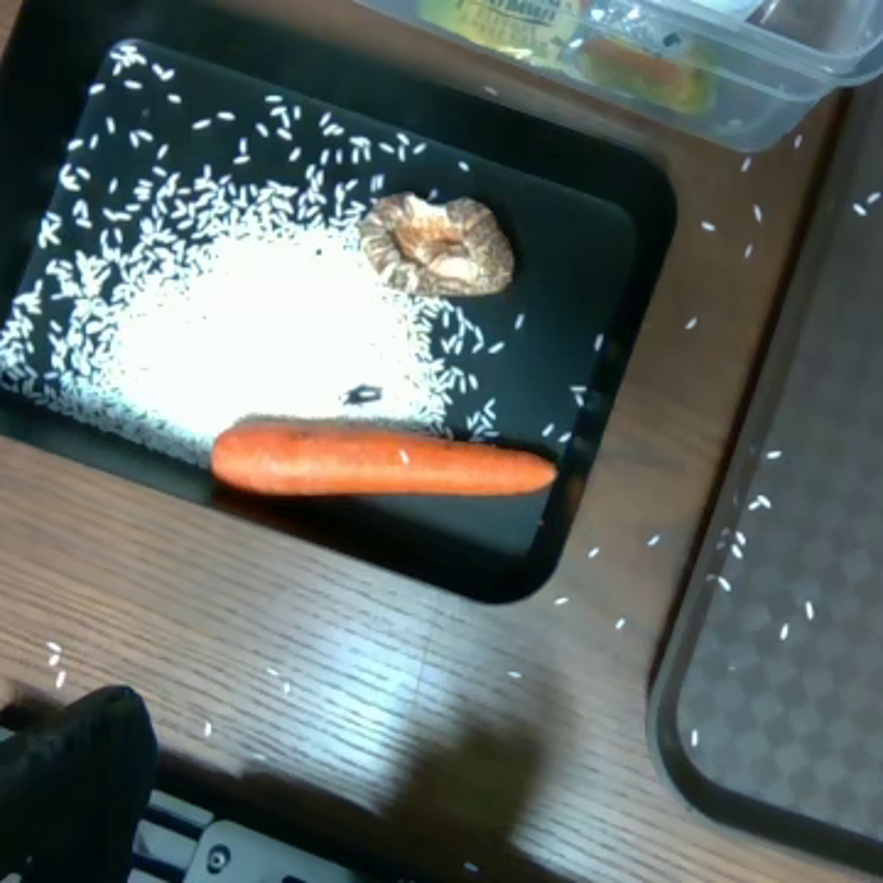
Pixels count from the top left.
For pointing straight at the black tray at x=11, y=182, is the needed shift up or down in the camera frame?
Up.
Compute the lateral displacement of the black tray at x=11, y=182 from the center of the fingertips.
8.7 inches to the left.
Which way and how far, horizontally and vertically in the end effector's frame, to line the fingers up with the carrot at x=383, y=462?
2.3 inches to the left, then 3.0 inches down.
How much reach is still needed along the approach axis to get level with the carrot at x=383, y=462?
Roughly 8.5 inches.
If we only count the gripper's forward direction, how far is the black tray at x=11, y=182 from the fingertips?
Roughly 10.9 inches.
